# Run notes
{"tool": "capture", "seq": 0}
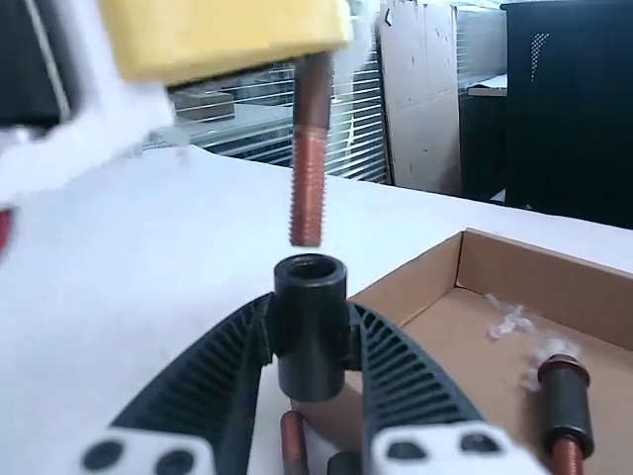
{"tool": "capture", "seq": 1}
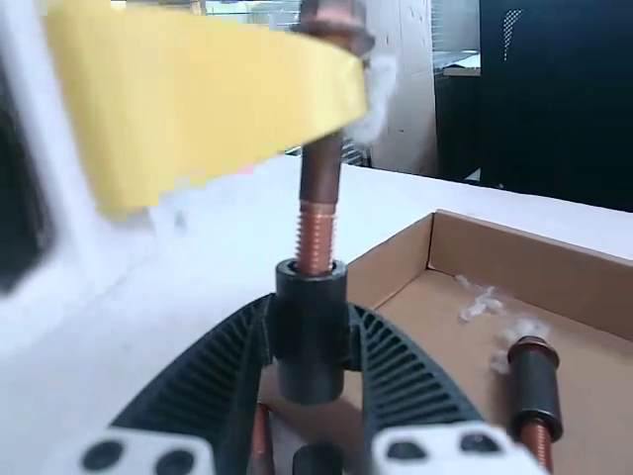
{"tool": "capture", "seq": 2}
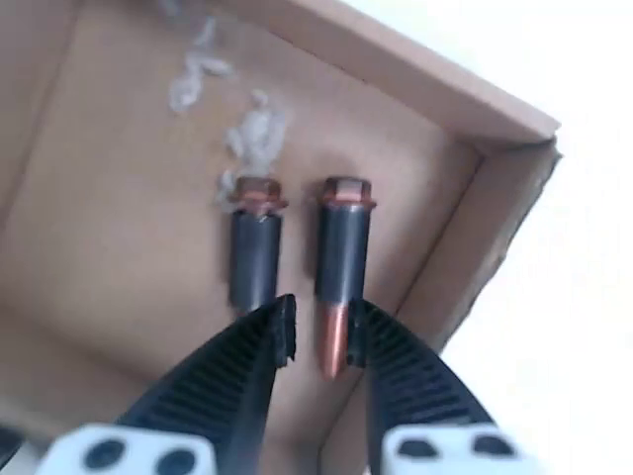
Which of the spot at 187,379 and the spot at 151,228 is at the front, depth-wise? spot at 187,379
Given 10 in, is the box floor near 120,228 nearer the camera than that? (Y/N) Y
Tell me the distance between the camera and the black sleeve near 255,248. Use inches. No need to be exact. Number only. 6
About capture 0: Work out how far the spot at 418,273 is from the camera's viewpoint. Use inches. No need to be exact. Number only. 10
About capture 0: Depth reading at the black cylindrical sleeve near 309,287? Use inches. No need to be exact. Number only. 4
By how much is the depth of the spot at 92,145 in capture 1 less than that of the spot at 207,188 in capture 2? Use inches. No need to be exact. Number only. 4
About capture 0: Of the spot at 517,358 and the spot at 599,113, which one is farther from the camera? spot at 599,113
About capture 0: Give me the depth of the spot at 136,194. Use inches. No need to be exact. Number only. 21
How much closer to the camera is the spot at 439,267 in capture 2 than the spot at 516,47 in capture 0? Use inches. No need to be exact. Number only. 15
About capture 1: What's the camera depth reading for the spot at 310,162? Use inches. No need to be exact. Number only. 4
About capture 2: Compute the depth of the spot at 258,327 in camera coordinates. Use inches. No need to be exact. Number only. 4
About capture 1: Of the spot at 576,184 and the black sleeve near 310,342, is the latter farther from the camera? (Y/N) N
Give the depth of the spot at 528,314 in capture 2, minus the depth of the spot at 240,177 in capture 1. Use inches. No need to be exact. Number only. -13
